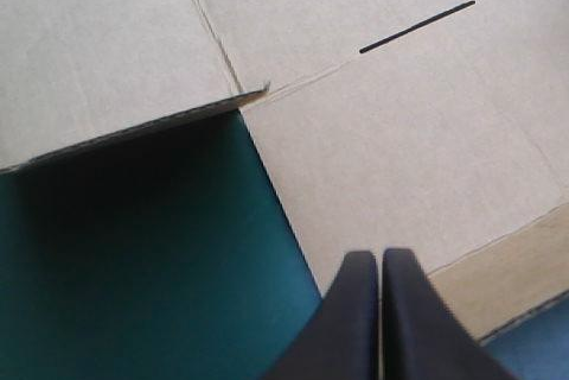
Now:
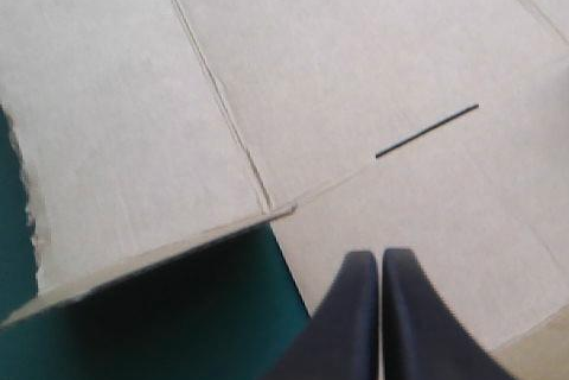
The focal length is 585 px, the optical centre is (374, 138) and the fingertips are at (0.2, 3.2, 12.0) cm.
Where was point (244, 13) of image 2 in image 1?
out of view
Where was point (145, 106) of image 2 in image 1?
out of view
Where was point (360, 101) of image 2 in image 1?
out of view
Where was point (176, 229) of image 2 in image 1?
[138, 116]
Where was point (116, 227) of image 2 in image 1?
[72, 112]
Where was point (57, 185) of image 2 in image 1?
[5, 66]
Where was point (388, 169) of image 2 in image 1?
[373, 64]
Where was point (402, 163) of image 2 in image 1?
[389, 59]
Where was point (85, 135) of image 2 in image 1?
[38, 15]
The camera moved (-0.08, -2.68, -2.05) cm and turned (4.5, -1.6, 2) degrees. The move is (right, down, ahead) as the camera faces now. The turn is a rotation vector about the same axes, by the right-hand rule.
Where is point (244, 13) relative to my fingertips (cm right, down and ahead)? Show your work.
In image 1: out of view, so can't triangulate
Estimated depth ≈ 32.3 cm
Right of the camera = (x - centre x) * depth / focal length = (244 - 374) * 32.3 / 585 = -7.2 cm
Down from the camera = (y - centre y) * depth / focal length = (13 - 138) * 32.3 / 585 = -6.9 cm
Offset = (right, down, depth) - fingertips = (-7.2, -6.9, 32.3) - (0.2, 3.2, 12.0) = (-7.4, -10.1, 20.3) cm
Between the fingers? no
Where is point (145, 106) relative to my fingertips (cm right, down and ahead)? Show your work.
In image 1: out of view, so can't triangulate
Estimated depth ≈ 29.3 cm
Right of the camera = (x - centre x) * depth / focal length = (145 - 374) * 29.3 / 585 = -11.5 cm
Down from the camera = (y - centre y) * depth / focal length = (106 - 138) * 29.3 / 585 = -1.6 cm
Offset = (right, down, depth) - fingertips = (-11.5, -1.6, 29.3) - (0.2, 3.2, 12.0) = (-11.7, -4.8, 17.3) cm
Between the fingers? no
